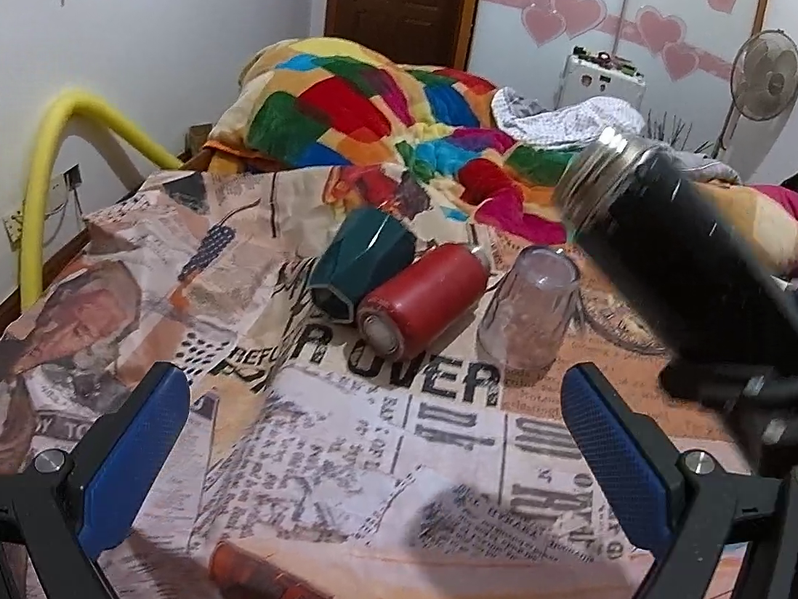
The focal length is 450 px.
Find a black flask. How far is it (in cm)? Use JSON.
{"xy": [695, 274], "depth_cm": 13.8}
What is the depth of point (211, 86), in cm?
180.2
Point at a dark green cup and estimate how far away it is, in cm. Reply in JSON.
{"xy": [360, 256], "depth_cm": 36.1}
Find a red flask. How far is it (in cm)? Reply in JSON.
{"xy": [422, 299], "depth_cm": 33.4}
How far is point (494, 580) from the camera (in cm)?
20.8
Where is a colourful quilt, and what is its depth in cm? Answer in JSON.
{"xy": [389, 121], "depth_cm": 83.7}
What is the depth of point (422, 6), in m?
2.52
